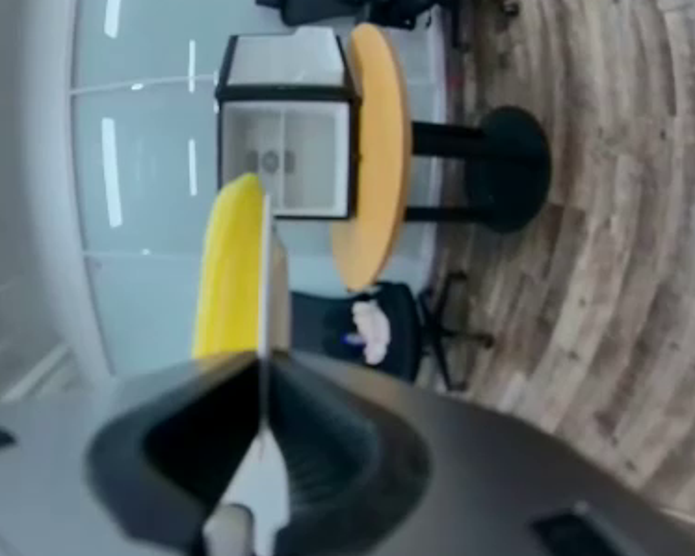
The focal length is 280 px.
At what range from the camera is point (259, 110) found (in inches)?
31.13

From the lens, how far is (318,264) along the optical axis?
66.36 inches

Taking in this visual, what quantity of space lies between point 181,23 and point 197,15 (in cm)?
10.5

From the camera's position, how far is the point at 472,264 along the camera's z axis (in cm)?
145.8

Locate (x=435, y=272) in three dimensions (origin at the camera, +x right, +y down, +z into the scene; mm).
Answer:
(539, -26, 1778)

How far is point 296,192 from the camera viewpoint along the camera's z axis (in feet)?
3.40

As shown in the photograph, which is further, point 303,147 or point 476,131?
point 476,131

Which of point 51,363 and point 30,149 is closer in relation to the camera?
point 30,149

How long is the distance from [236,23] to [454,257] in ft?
5.73

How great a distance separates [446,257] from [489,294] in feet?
1.28

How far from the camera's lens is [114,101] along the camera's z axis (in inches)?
39.20

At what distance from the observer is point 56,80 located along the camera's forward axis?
2.671 ft

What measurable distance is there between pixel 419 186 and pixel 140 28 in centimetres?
187.4

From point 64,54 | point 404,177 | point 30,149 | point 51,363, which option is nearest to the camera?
point 404,177

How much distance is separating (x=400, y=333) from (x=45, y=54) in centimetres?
270.5

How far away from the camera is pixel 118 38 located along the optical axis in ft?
2.77

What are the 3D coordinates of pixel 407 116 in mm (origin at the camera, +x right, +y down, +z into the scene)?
(147, -338, 558)

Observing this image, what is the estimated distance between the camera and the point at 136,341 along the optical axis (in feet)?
5.37

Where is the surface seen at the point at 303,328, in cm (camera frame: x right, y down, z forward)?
(-24.9, 30.1, 167.5)

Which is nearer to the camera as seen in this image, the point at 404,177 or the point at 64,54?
the point at 404,177

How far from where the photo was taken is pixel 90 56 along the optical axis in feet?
2.73

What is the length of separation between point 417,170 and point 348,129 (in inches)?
33.95

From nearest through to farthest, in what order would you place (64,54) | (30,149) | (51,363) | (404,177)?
(404,177)
(64,54)
(30,149)
(51,363)
